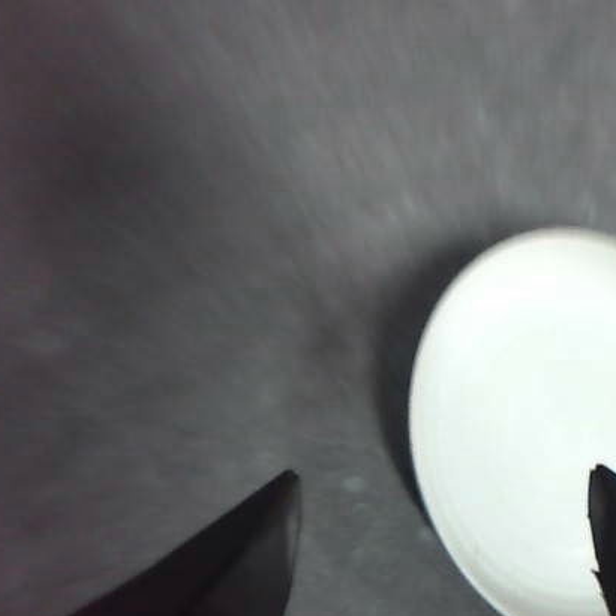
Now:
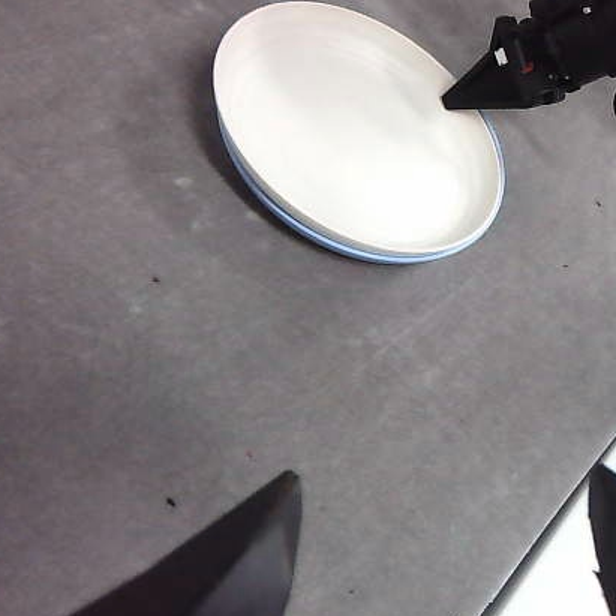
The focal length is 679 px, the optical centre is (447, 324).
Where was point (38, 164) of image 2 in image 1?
[182, 461]
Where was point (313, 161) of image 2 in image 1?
[513, 447]
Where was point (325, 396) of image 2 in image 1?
out of view
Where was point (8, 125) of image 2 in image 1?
[156, 400]
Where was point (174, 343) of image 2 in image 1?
out of view
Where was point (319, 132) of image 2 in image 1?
[528, 399]
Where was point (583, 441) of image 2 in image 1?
out of view
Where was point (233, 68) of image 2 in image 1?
[437, 323]
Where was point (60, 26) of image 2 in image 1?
[240, 242]
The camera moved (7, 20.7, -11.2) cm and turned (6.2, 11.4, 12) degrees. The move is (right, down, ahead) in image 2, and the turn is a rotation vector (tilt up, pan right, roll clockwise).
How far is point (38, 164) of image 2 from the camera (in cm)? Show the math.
In image 1: (182, 461)
Lens distortion: small
With the camera's turn undone = (182, 461) rotated by (-6.2, -11.4, -12) degrees = (48, 634)
Disparity in y = 634 − 164 = 470 px
Pixels from centre = 634 − 324 = 310 px
Depth = (focal length × move down − pixels from centre × move ahead) / disparity = (679 × 20.7 − 310 × (-11.2)) / 470 = (14055.3 − (-3472)) / 470 = 17527.3 / 470 = 37.3 cm
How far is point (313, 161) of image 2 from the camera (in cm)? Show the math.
In image 1: (513, 447)
Lens distortion: small
With the camera's turn undone = (513, 447) rotated by (-6.2, -11.4, -12) degrees = (411, 521)
Disparity in y = 521 − 161 = 360 px
Pixels from centre = 521 − 324 = 197 px
Depth = (focal length × move down − pixels from centre × move ahead) / disparity = (679 × 20.7 − 197 × (-11.2)) / 360 = (14055.3 − (-2206.4)) / 360 = 16261.7 / 360 = 45.2 cm
